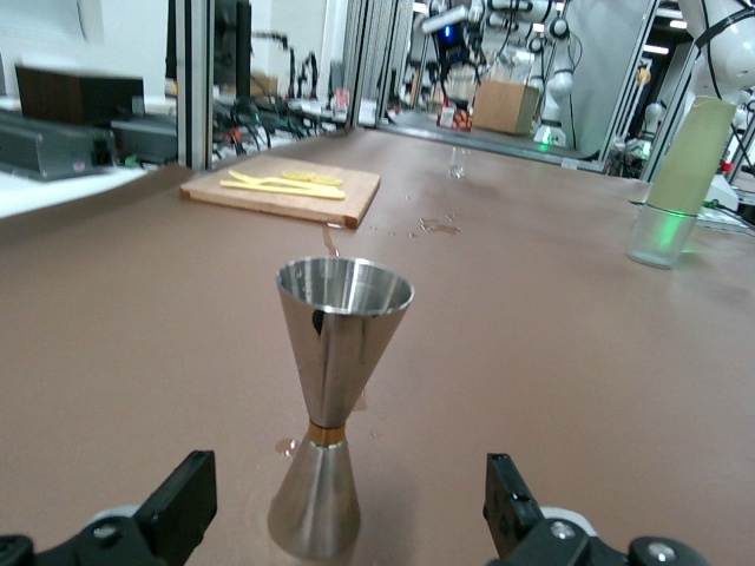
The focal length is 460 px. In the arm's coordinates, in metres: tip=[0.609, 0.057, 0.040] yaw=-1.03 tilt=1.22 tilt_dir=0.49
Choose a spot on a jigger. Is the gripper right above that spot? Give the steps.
Jigger: pixel (304, 518)
Where the gripper would land: (339, 554)
Error right in the image ≈ -0.016 m
Error up in the image ≈ 0.010 m
Image right, in the arm's axes = (cos(yaw), sin(yaw)) = (cos(-1.03), sin(-1.03)) = (0.515, -0.857)
Image up, in the arm's axes = (-sin(yaw), cos(yaw)) = (0.857, 0.515)
Move = error right × image right + error up × image up = -0.016 × (0.515, -0.857) + 0.010 × (0.857, 0.515) = (0.000, 0.019) m
New position = tip + move = (0.609, 0.057) + (0.000, 0.019) = (0.609, 0.076) m
Distance to move = √(0.000² + 0.019²) = 0.019 m
Lined up (within 0.02 m)? 0.019 < 0.02, so yes
